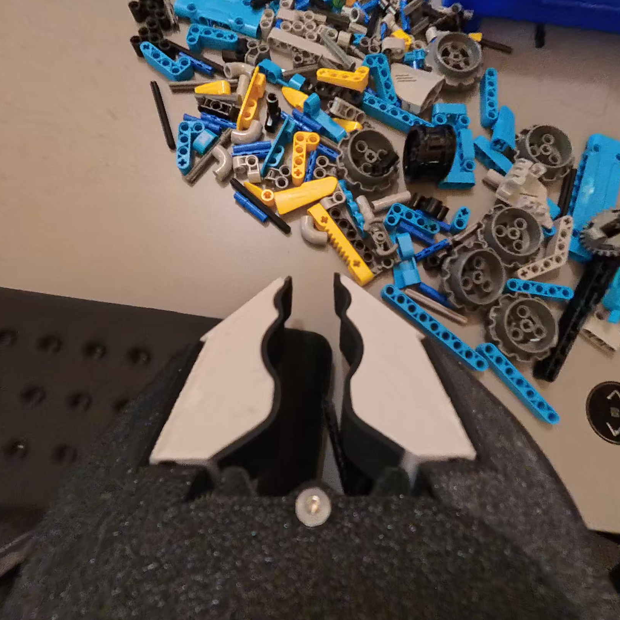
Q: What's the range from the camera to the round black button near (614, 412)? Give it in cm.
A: 17.5 cm
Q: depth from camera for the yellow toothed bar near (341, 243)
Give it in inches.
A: 7.0 in
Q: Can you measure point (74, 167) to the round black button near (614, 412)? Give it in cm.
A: 34.9 cm
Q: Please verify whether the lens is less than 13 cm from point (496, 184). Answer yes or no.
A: No
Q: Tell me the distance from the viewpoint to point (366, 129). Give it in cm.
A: 17.9 cm
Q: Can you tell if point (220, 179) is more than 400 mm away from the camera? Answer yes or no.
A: No
